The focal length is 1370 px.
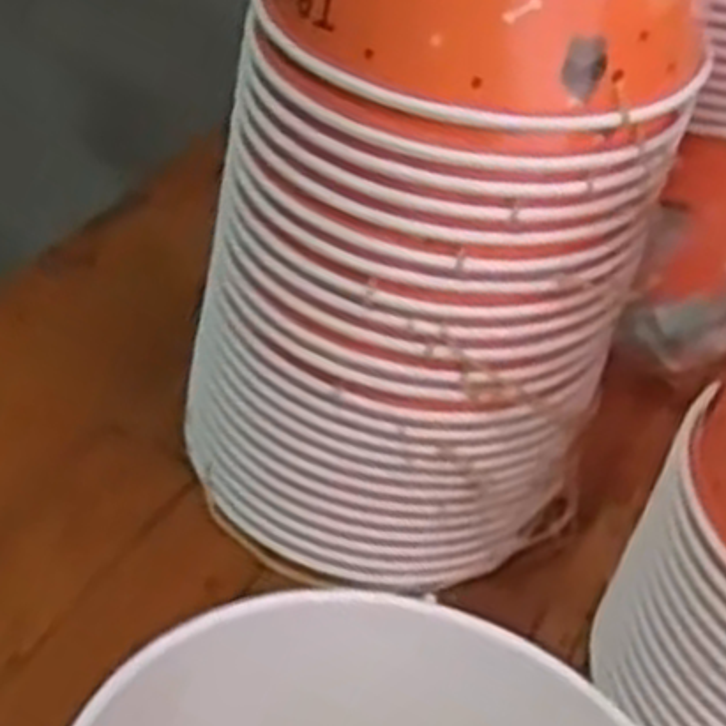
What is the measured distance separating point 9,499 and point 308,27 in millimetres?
243

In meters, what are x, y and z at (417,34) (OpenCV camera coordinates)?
(0.017, -0.102, 0.427)

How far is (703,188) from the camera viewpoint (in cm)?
66.7

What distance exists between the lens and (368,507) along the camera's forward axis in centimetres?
54.0

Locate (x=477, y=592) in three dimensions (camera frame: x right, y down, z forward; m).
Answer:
(0.045, 0.093, 0.577)

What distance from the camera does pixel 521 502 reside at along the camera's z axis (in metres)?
0.565

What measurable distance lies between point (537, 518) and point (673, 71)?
20.9cm

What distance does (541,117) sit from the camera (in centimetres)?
44.0

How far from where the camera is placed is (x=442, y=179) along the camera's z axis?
457mm

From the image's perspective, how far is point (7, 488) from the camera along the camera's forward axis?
57.4cm

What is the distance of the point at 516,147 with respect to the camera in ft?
1.469

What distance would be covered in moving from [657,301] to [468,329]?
23.1 cm

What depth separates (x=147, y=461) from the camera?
1.982 ft

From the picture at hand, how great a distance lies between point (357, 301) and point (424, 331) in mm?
25

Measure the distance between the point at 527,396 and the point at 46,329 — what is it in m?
0.256

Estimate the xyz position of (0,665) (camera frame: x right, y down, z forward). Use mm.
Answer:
(-135, 113, 509)

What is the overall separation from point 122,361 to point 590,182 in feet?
0.892

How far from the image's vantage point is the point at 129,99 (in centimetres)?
107.2
